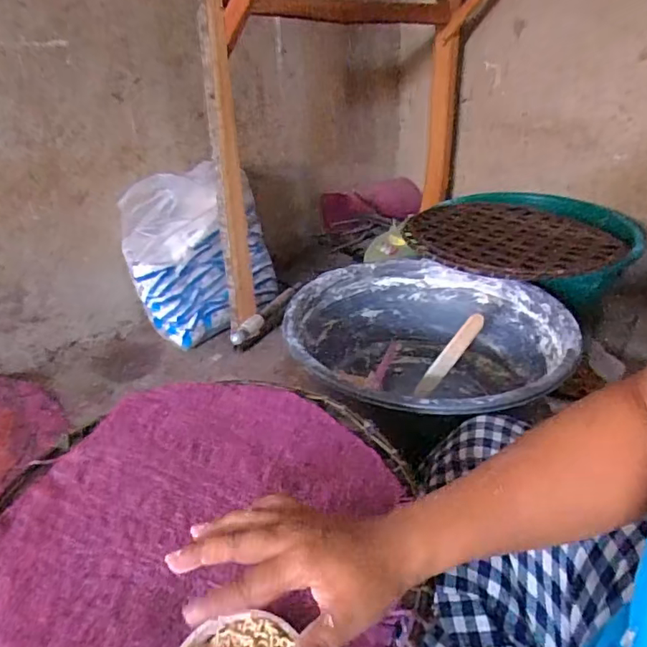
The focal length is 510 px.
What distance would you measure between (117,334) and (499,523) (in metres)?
0.858

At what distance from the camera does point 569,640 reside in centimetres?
40.2

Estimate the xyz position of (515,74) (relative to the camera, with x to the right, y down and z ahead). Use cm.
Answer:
(44.7, -58.2, 117.7)

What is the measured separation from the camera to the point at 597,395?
1.240ft

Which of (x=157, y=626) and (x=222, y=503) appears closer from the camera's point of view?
(x=157, y=626)

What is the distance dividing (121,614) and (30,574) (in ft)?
0.255

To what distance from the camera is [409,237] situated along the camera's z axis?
0.996 metres

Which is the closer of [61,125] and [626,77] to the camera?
[61,125]

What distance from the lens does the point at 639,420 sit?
347mm

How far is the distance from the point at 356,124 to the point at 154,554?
3.950 feet

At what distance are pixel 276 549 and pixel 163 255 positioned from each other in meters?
0.726

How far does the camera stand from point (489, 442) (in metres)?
0.532

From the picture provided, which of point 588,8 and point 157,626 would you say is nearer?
point 157,626

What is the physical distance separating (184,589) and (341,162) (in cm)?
122.7

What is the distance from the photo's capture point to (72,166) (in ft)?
2.810

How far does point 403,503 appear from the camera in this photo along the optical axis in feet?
1.414

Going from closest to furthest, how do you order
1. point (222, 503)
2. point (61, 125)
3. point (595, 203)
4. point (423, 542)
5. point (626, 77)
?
point (423, 542) → point (222, 503) → point (61, 125) → point (626, 77) → point (595, 203)

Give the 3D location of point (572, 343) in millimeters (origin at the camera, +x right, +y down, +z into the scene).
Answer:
(331, 26, 688)

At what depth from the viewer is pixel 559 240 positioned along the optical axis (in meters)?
0.969

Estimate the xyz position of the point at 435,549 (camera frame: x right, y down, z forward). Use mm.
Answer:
(71, 142, 328)

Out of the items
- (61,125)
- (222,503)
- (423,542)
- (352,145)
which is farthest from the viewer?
(352,145)

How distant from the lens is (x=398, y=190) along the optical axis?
1406 mm

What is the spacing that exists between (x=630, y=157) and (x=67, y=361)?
3.964 feet
